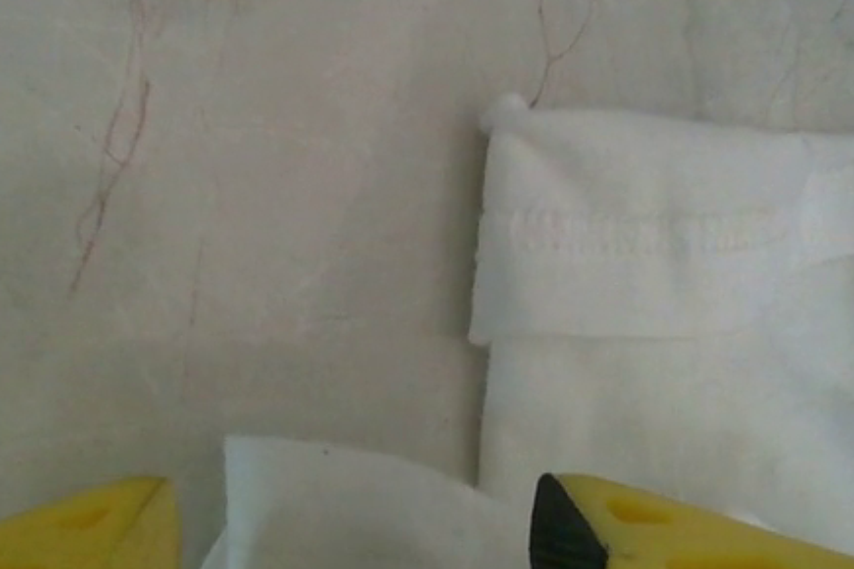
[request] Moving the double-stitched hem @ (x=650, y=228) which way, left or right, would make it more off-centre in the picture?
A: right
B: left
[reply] A
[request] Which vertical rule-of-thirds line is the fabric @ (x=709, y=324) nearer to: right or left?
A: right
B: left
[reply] A
